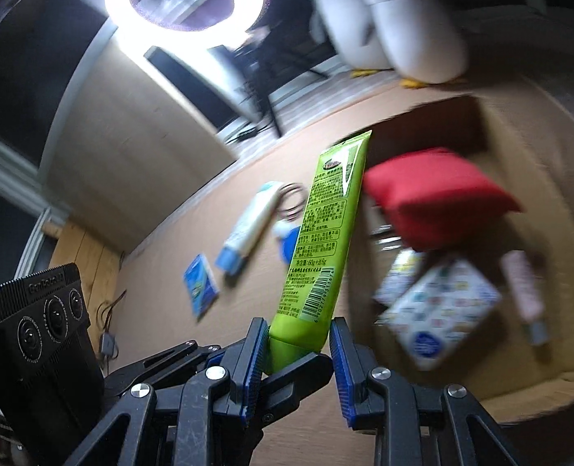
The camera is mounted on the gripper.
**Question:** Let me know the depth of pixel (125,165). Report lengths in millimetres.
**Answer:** 527 mm

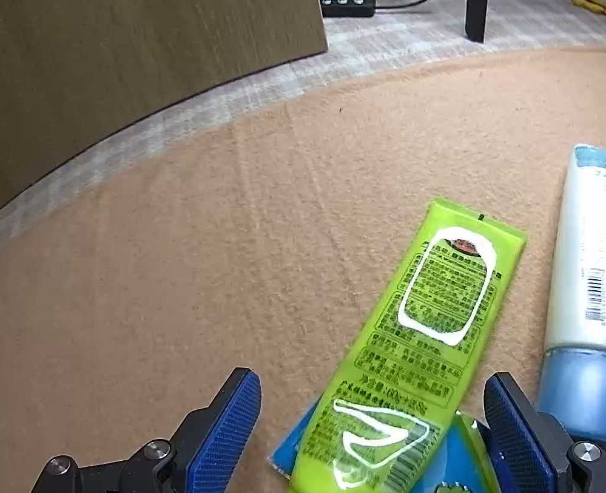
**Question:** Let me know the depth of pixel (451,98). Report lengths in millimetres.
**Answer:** 203 mm

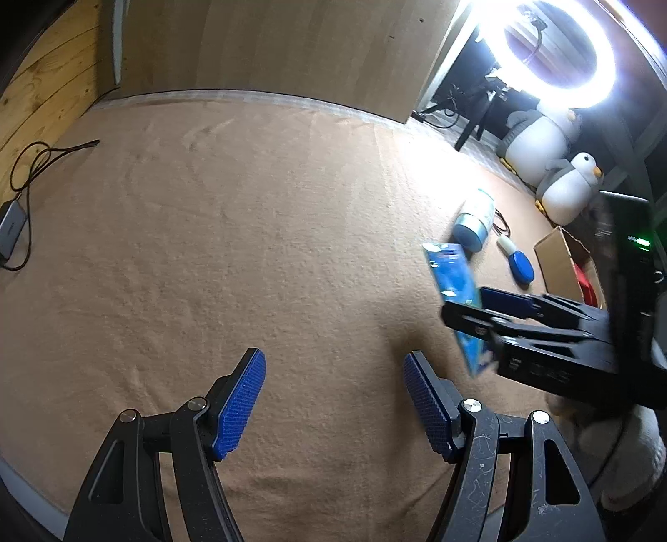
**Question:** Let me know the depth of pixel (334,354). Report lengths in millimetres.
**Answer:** 183 mm

